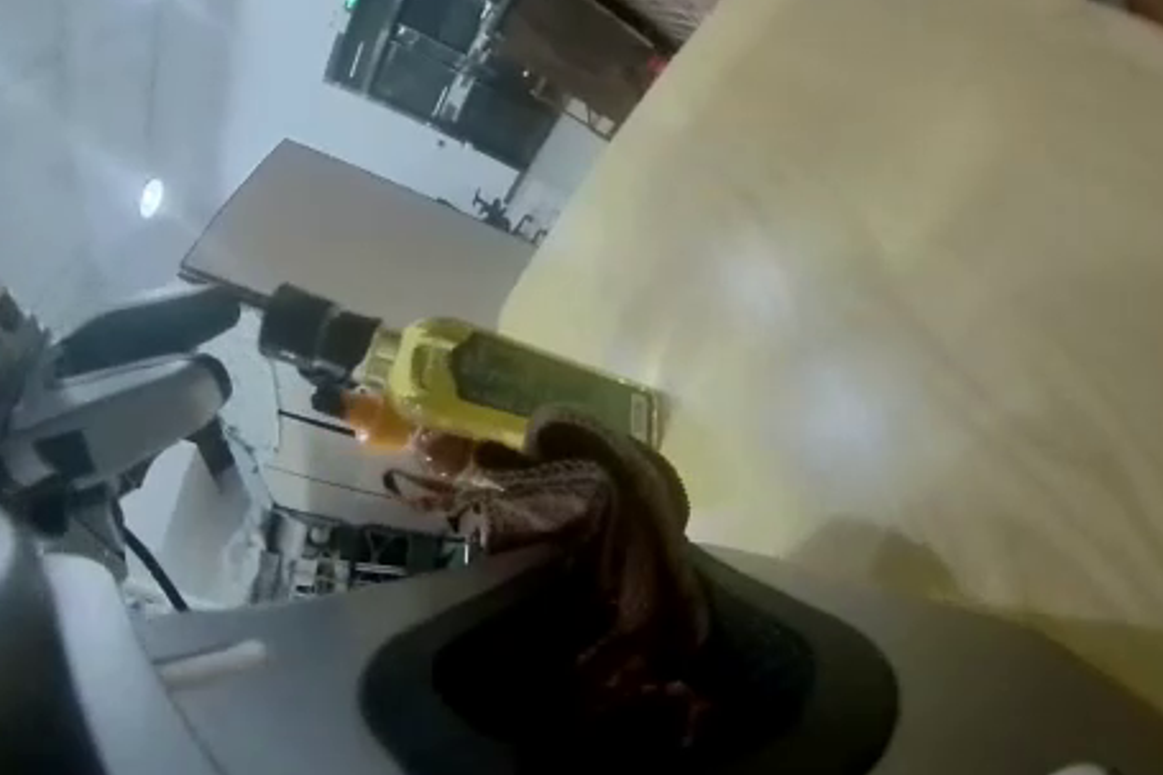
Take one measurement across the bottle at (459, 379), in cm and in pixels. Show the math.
Physical span ≈ 5.2 cm
Edges: (449, 431), (471, 326)
Apparent span = √((471 - 449)² + (431 - 326)²) = 107 px
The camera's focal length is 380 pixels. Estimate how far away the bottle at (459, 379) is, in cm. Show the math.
Distance from the camera = focal length · physical span / apparent span = 380 · 5.2 / 107 = 18.5 cm
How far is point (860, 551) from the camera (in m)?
0.119
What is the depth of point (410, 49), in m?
3.605
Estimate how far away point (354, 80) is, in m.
3.617
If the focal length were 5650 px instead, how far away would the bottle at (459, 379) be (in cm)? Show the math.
Distance from the camera = focal length · physical span / apparent span = 5650 · 5.2 / 107 = 274.6 cm
